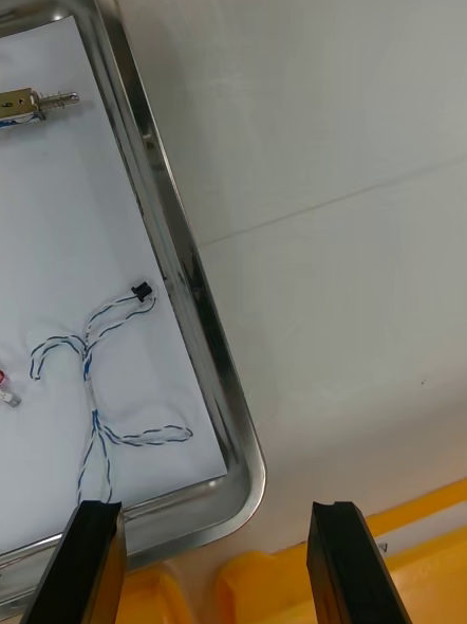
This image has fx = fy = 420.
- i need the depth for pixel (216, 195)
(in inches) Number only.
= 10.4
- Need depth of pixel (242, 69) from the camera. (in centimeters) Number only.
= 25.9
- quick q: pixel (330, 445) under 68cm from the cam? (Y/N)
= Y
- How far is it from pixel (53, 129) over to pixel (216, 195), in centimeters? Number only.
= 10.4
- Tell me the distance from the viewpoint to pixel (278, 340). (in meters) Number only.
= 0.281
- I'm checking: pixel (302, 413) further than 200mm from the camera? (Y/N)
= Y
